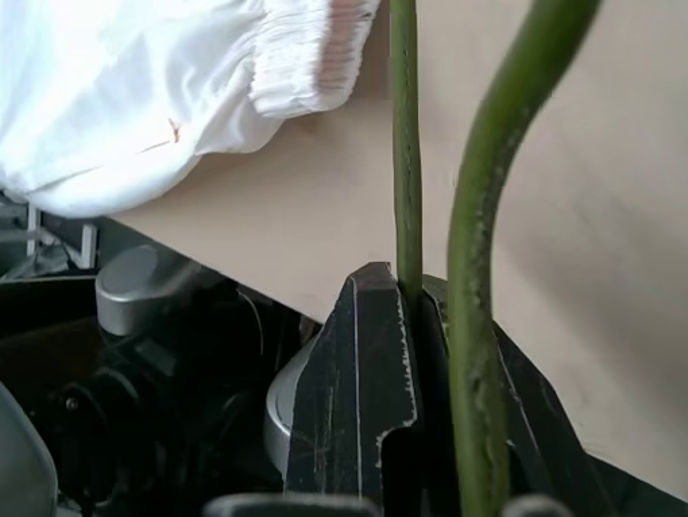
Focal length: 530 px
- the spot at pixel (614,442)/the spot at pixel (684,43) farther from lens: spot at pixel (614,442)
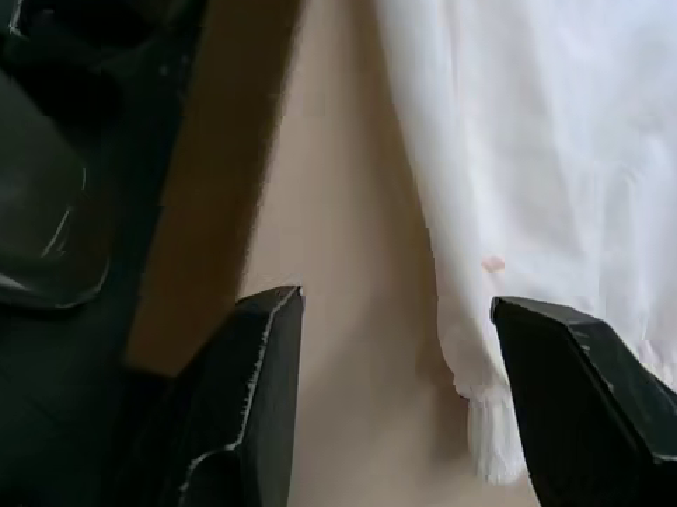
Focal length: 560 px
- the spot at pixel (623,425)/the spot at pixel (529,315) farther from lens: spot at pixel (529,315)
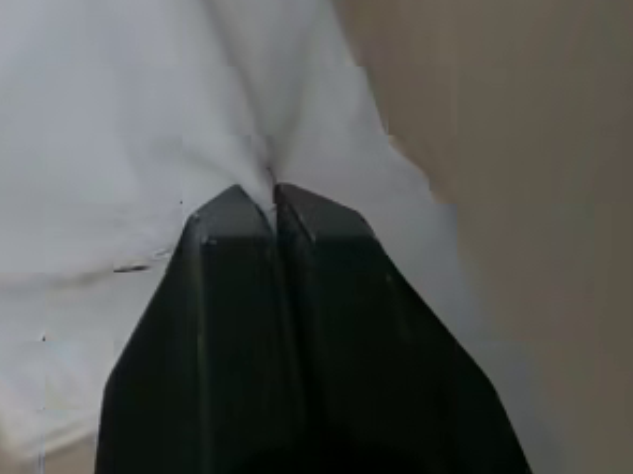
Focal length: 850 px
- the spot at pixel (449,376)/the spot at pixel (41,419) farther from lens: spot at pixel (41,419)
